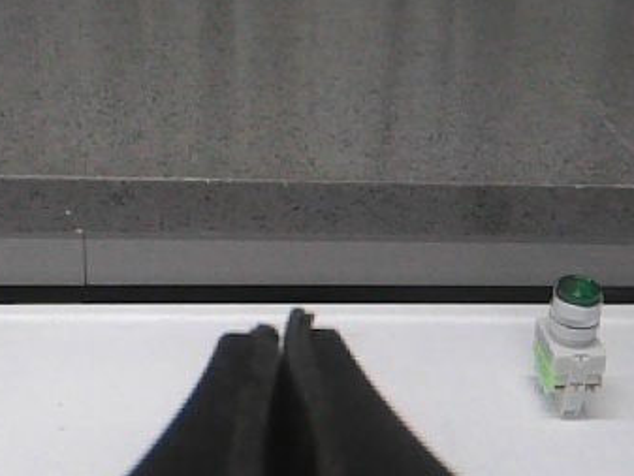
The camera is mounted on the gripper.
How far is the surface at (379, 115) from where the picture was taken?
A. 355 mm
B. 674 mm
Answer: B
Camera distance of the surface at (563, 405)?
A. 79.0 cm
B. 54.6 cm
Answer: B
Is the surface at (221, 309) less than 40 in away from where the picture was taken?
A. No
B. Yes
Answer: B
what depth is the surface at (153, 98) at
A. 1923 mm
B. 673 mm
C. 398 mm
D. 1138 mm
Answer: B
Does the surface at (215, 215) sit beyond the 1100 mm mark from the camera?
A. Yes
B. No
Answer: B
